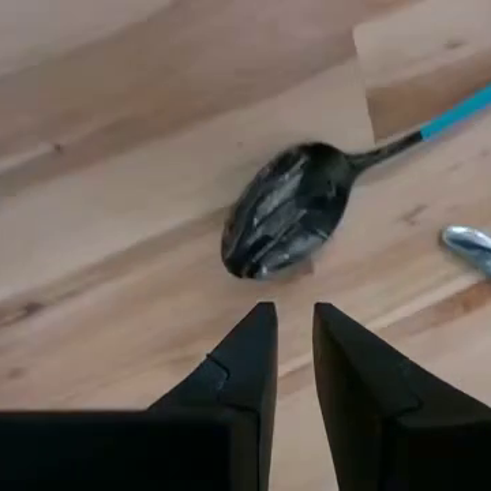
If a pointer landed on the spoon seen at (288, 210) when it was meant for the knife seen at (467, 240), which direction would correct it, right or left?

right

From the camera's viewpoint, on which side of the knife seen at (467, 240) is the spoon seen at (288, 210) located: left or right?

left

